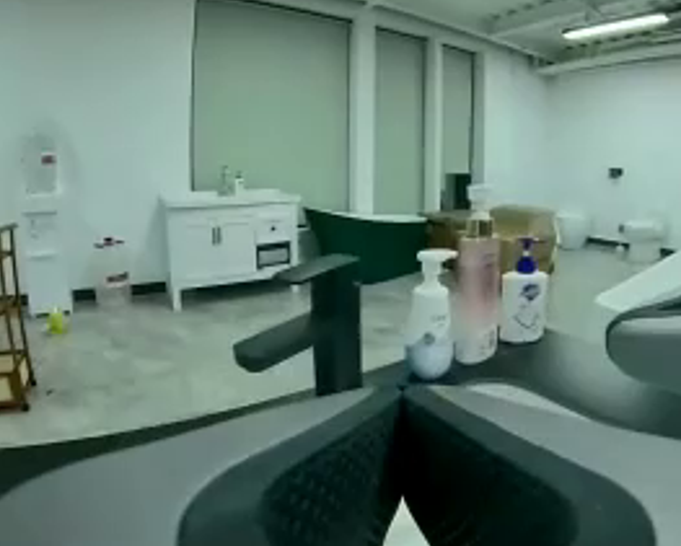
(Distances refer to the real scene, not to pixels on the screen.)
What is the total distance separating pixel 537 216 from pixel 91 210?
148.85 inches

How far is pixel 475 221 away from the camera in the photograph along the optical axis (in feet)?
1.722

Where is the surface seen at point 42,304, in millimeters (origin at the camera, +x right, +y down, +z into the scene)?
(-2178, 297, 2629)

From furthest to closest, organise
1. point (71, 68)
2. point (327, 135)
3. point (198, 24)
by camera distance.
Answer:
point (327, 135), point (198, 24), point (71, 68)

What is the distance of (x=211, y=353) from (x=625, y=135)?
5.384 meters

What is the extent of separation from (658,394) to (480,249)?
1.019 ft

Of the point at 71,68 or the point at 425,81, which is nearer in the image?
the point at 71,68

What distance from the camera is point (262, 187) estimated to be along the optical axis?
11.931ft

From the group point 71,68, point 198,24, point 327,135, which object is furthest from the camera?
point 327,135

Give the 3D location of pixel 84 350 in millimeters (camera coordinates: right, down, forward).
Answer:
(-1521, 500, 2212)

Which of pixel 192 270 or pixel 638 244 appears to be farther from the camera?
pixel 638 244

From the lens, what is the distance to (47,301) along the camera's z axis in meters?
2.643

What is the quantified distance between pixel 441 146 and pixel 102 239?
376.8 cm

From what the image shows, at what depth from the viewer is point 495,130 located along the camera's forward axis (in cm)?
474.4

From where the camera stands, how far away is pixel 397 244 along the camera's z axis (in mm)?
3597

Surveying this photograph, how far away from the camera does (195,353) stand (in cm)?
228.6

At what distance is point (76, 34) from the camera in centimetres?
248.2

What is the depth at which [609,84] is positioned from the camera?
418.9 centimetres

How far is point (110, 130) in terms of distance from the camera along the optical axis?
2816mm

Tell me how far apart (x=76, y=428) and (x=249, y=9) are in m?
3.459

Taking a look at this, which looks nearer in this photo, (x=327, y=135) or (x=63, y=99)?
(x=63, y=99)

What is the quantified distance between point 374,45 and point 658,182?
3969mm

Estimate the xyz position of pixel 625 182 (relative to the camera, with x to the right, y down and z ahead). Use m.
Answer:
(3.806, -1.106, 4.348)
